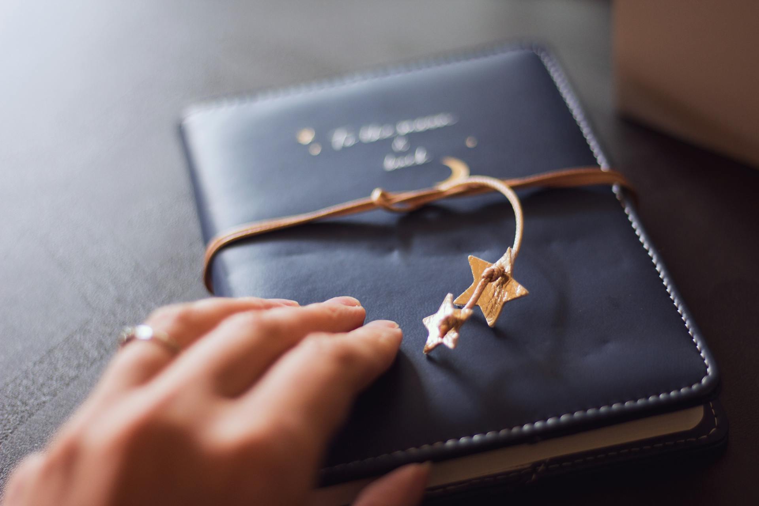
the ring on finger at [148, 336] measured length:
0.6 inches.
